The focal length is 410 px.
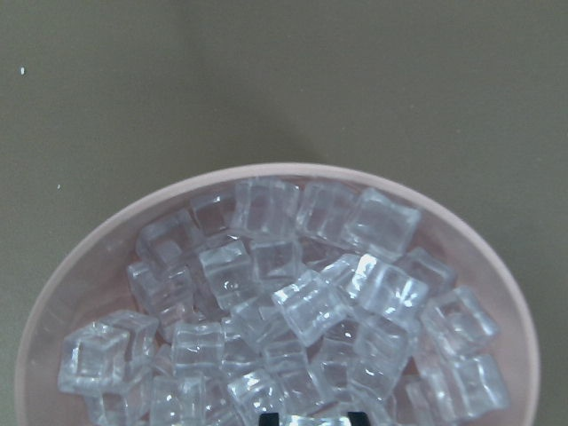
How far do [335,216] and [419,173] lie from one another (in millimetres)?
70

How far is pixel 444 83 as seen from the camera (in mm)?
220

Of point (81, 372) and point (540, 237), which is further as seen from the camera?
point (540, 237)

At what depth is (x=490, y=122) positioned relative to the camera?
0.226 metres

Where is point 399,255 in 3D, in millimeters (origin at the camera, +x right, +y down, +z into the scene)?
(53, 18, 191)

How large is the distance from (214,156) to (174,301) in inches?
3.14

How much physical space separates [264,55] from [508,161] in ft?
0.486

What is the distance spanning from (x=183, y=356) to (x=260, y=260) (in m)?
0.056

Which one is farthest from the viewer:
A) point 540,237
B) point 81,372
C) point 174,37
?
point 540,237

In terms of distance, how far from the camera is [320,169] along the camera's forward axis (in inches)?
9.02

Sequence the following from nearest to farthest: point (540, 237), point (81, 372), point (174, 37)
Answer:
point (81, 372)
point (174, 37)
point (540, 237)

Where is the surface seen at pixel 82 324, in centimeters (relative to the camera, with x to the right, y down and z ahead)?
(-9.4, 5.1, 19.1)

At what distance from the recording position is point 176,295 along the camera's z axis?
196 mm

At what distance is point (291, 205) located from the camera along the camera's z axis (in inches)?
7.65

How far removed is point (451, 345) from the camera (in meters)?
0.185

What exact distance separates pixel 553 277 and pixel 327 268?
0.159m

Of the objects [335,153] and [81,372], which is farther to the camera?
[335,153]

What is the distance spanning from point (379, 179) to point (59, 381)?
18.6 centimetres

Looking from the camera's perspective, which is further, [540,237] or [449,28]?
[540,237]

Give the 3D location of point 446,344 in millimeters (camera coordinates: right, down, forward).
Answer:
(73, 58, 185)

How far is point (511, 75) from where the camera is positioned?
22.0 cm

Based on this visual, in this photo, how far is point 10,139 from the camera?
0.218m

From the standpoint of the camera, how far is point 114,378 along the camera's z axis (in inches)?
7.15
